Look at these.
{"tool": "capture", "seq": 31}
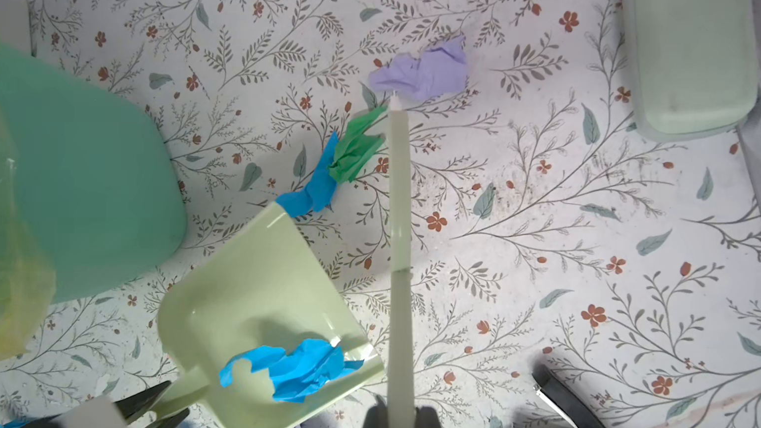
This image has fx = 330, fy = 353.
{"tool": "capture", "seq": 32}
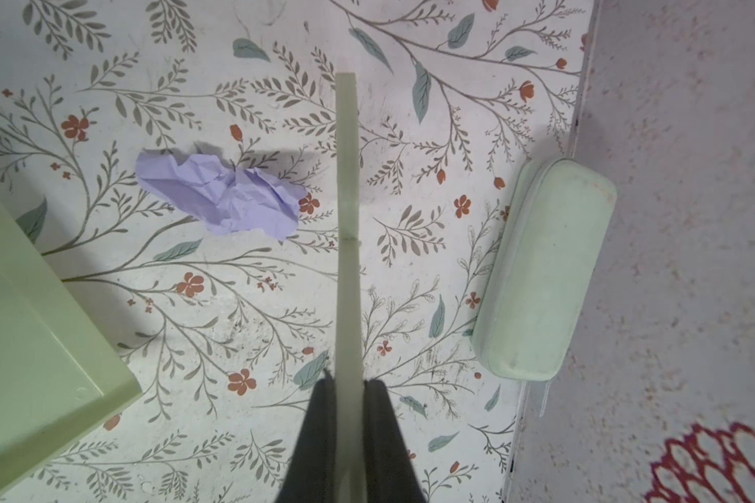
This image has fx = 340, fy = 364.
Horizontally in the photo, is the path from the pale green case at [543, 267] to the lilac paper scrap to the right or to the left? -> Left.
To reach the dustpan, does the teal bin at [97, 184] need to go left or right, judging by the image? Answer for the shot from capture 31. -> Right.
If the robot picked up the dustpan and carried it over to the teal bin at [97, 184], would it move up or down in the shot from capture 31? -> Up.
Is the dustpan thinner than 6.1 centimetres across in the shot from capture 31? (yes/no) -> No.
